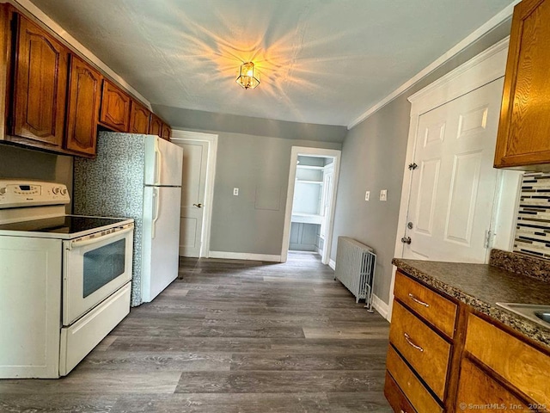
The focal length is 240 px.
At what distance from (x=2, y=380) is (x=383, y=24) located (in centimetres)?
318

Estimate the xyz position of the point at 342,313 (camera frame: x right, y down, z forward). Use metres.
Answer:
(0.70, 1.12, 2.49)

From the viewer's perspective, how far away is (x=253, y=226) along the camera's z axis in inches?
165

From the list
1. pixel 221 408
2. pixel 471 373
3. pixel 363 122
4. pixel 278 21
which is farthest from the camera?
pixel 363 122

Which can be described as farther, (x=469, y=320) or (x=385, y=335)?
(x=385, y=335)

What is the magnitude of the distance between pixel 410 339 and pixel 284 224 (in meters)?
3.04

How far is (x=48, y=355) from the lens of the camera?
55.7 inches

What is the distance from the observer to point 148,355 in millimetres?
1686

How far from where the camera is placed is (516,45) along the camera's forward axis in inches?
44.1

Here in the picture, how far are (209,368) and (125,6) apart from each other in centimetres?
246

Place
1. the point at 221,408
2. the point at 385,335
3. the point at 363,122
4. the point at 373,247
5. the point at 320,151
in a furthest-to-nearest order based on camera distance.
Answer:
1. the point at 320,151
2. the point at 363,122
3. the point at 373,247
4. the point at 385,335
5. the point at 221,408

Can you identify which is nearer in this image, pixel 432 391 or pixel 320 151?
pixel 432 391

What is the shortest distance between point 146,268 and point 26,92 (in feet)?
5.17

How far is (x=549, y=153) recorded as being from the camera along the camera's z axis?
0.95 meters

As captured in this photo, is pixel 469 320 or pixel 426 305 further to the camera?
pixel 426 305

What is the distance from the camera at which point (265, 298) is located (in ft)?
8.99

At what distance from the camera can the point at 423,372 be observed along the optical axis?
111cm

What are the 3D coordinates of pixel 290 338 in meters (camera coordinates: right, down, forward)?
(0.13, 1.10, 2.00)

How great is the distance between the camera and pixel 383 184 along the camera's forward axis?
8.71ft

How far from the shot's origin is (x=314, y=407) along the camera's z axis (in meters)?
1.37

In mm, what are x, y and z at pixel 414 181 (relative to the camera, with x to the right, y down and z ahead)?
(1261, -221, 2160)

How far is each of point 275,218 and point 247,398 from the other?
116 inches

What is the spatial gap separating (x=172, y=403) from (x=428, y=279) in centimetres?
150
